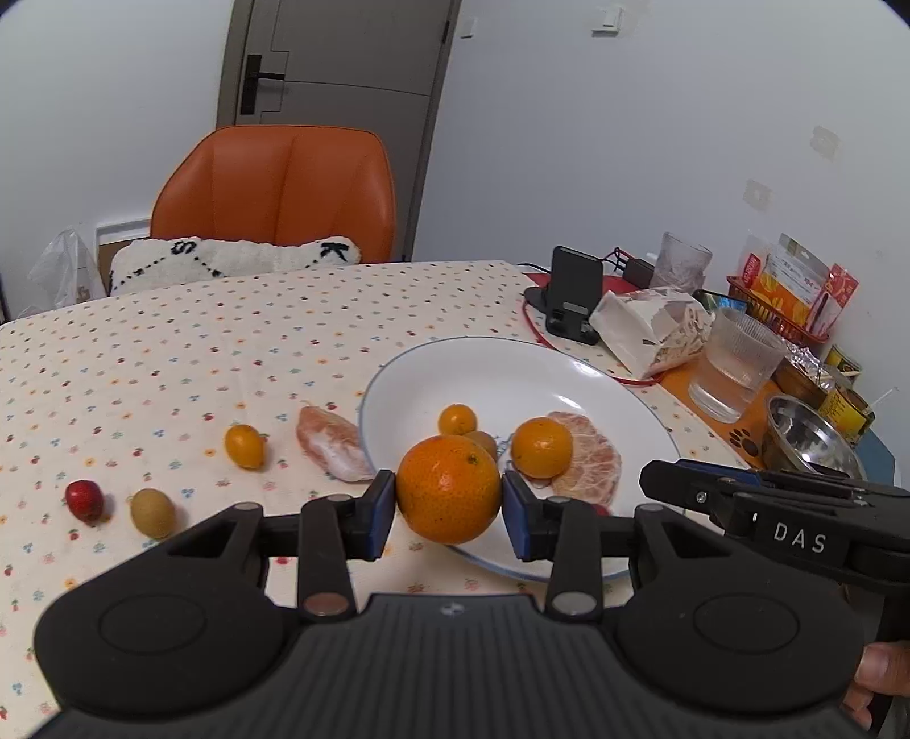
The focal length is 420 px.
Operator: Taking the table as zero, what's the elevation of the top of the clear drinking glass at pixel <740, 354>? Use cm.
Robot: 9.1
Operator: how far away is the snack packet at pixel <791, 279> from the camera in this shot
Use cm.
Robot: 56.4
